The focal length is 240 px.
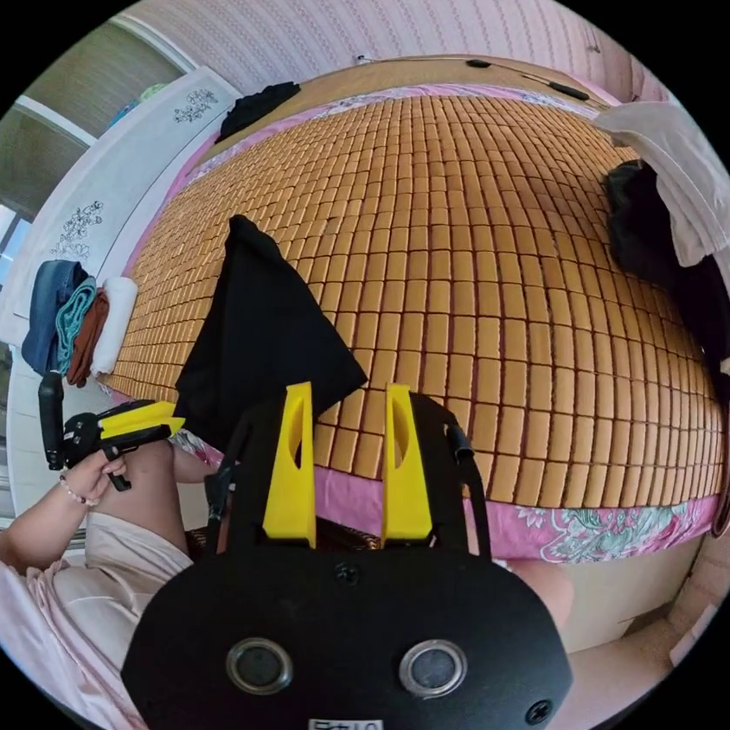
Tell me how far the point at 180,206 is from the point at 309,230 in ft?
2.497

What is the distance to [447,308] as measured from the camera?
23.5cm

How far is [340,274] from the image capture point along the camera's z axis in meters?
0.287

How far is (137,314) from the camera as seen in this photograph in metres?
0.478

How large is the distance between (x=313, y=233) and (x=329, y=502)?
354 mm

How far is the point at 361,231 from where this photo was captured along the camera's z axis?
30.0cm

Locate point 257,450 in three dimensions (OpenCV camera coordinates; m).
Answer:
(-0.037, 0.029, 0.075)

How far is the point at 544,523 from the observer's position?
15.7 centimetres

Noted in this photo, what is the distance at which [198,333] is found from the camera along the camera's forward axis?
13.47 inches

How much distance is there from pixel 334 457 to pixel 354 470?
24mm

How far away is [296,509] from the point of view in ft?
0.193

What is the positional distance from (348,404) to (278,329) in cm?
12.8

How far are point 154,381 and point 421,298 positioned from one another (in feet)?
1.602

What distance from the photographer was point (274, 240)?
0.348 m

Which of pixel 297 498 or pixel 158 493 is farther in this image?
pixel 158 493

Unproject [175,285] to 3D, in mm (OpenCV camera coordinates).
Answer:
(-413, -184, 420)

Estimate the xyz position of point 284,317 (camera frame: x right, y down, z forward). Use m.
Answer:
(-0.098, -0.058, 0.282)

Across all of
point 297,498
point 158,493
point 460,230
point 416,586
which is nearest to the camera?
point 416,586

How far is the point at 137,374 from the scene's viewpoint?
1.299ft

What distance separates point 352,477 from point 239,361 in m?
0.194

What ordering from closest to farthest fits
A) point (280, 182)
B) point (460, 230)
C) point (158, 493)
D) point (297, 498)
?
1. point (297, 498)
2. point (460, 230)
3. point (158, 493)
4. point (280, 182)

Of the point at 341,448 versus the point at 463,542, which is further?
the point at 341,448

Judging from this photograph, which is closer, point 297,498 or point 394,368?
point 297,498
